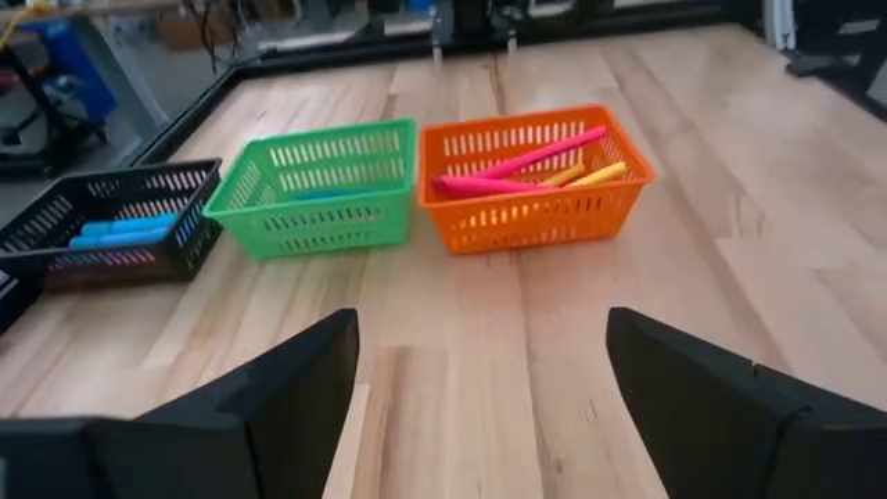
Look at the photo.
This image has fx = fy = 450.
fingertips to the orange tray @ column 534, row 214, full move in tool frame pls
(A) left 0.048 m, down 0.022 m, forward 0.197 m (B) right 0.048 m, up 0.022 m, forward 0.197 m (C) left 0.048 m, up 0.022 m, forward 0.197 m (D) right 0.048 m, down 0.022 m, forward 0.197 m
D
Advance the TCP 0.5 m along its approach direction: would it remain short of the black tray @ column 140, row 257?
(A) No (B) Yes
A
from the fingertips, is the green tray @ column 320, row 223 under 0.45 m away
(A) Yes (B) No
A
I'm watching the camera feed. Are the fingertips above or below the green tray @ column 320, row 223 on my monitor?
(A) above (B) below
B
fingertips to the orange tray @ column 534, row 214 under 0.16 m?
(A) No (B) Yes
A
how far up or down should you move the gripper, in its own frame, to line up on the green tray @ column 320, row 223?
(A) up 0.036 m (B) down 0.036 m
B
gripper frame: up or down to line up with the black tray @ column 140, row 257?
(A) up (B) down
B
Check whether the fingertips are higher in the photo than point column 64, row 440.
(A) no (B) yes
B
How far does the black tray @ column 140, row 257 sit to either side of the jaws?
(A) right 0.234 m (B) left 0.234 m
B
